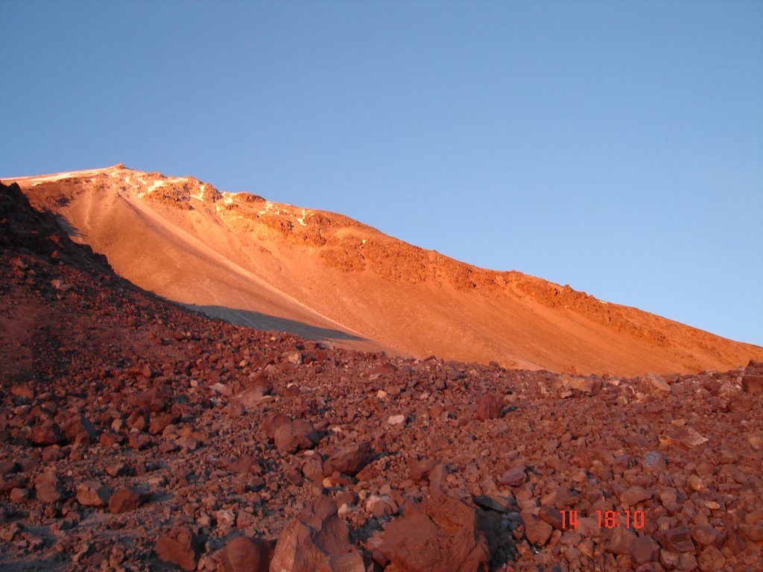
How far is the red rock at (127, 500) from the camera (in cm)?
483.2
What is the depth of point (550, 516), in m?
4.508
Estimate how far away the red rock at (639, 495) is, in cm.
466.0
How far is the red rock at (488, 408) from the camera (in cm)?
676.6
